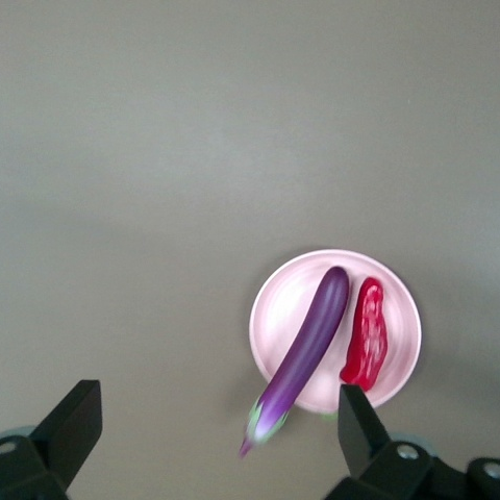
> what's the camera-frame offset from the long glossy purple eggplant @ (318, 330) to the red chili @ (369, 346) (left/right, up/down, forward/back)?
right: 2.3 inches, then down: 0.7 inches, then forward: 0.2 inches
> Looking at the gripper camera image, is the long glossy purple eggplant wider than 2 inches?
nope
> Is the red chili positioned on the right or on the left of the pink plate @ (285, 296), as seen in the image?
right
